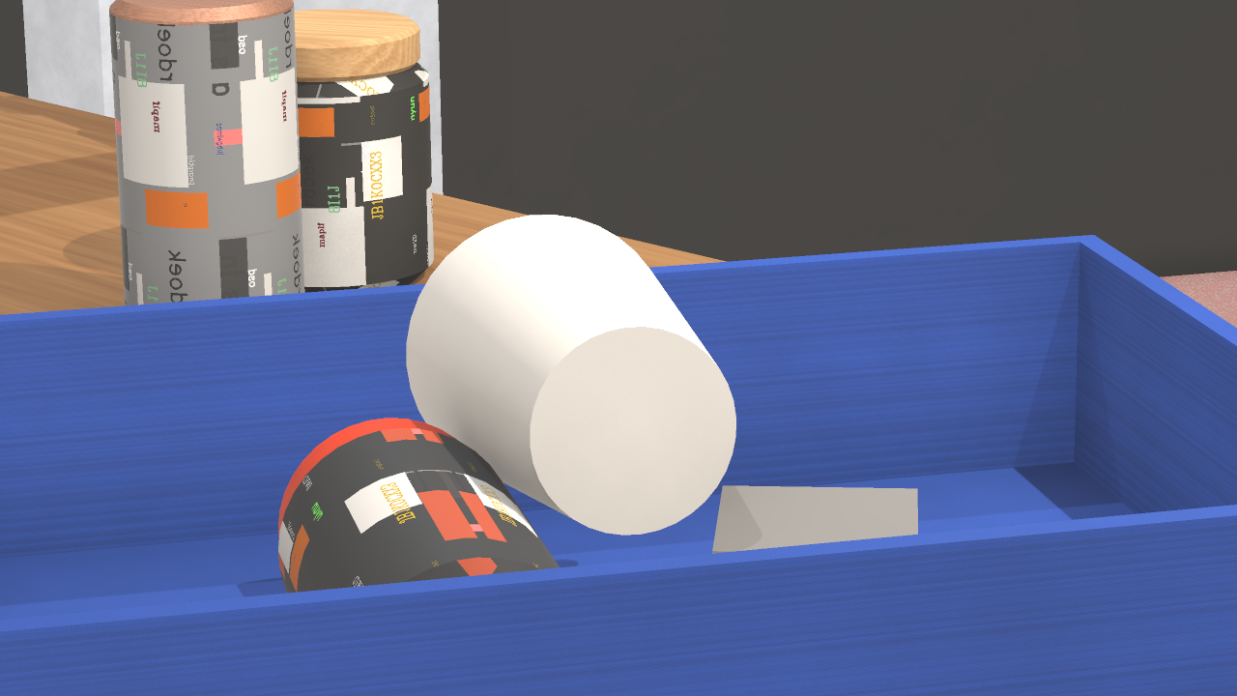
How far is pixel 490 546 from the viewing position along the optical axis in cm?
81.9

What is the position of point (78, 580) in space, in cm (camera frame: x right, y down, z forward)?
(-15.6, 6.7, 98.6)

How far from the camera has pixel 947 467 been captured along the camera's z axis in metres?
1.070

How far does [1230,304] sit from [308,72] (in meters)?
2.653

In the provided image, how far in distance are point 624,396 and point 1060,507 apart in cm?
21.9

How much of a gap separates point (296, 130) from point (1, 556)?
27.8cm

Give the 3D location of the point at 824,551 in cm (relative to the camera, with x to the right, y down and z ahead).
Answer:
(4.8, 4.7, 79.0)

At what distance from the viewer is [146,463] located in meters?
1.008

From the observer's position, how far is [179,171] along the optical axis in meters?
1.211

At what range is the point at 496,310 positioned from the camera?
912mm

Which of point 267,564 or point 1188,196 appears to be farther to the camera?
point 1188,196

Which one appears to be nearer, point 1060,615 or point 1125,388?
point 1060,615

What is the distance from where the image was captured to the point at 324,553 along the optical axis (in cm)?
85.8

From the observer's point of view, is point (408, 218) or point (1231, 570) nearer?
point (1231, 570)

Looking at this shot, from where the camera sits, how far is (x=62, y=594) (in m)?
0.974

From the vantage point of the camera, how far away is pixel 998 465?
107.4cm

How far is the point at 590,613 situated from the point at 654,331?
0.111 m

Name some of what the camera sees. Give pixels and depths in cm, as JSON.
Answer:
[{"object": "can", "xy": [207, 149], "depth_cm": 120.9}, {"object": "jar", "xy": [362, 149], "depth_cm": 126.9}]
